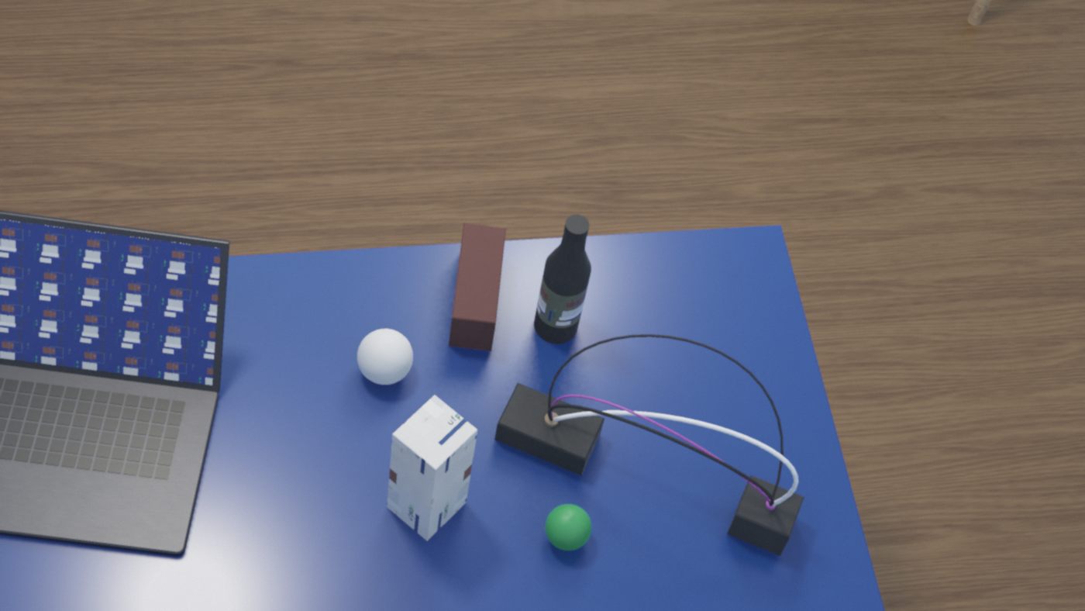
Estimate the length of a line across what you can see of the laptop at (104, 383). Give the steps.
Real span ≈ 38.6 cm
Endpoints: (94, 546), (115, 226)
Span in pixels = √((115 - 94)² + (546 - 226)²) = 321 px
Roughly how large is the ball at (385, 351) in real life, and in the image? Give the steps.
Real span ≈ 7.0 cm
Endpoints: (385, 329), (385, 384)
Span in pixels = 384 - 329 = 55 px
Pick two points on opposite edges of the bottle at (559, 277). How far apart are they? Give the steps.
Real span ≈ 5.8 cm
Endpoints: (542, 274), (587, 283)
Span in pixels = √((587 - 542)² + (283 - 274)²) = 46 px
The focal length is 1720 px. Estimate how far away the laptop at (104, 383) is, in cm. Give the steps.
Distance = focal length · real span / span in pixels = 1720 · 38.6 / 321 = 206.8 cm
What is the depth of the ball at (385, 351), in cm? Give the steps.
Distance = focal length · real span / span in pixels = 1720 · 7.0 / 55 = 218.9 cm
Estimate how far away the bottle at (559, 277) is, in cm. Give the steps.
Distance = focal length · real span / span in pixels = 1720 · 5.8 / 46 = 216.9 cm
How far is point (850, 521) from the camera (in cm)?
220.1
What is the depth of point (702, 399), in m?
2.277
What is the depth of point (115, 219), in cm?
317.8
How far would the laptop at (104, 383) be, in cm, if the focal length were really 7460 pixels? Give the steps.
Distance = focal length · real span / span in pixels = 7460 · 38.6 / 321 = 897.1 cm
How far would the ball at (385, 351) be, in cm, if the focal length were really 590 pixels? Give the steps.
Distance = focal length · real span / span in pixels = 590 · 7.0 / 55 = 75.1 cm
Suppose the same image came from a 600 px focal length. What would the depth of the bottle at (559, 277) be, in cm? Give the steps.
Distance = focal length · real span / span in pixels = 600 · 5.8 / 46 = 75.7 cm
